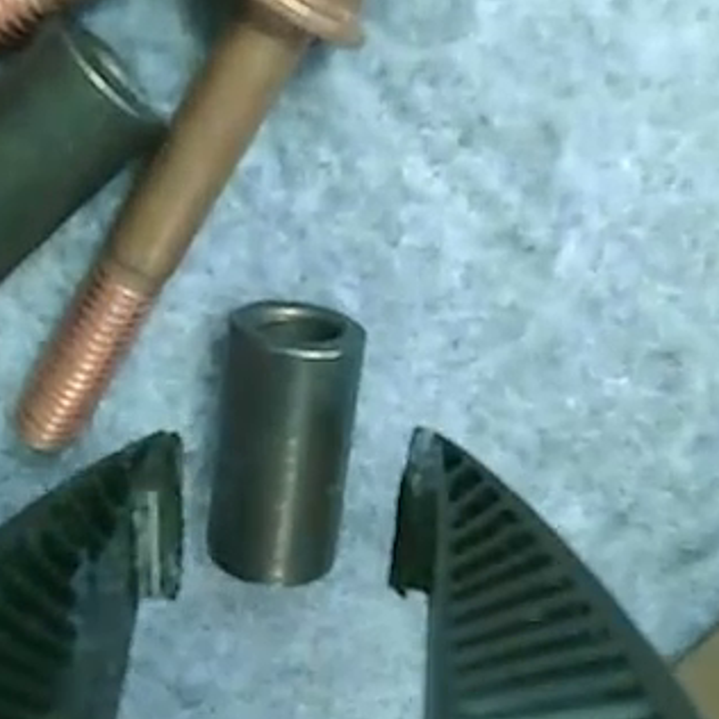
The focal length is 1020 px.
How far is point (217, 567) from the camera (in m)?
0.150
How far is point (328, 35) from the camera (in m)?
0.113
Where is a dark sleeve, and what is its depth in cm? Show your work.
Pixel: (281, 440)
Edge pixels: (260, 583), (299, 304)
Span in the image = sqrt((299 - 260)^2 + (583 - 304)^2) = 282 px
Physical span ≈ 3.7 cm
Distance from the camera = focal length * physical span / span in the image = 1020 * 3.7 / 282 = 13.4 cm
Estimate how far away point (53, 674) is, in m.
0.088
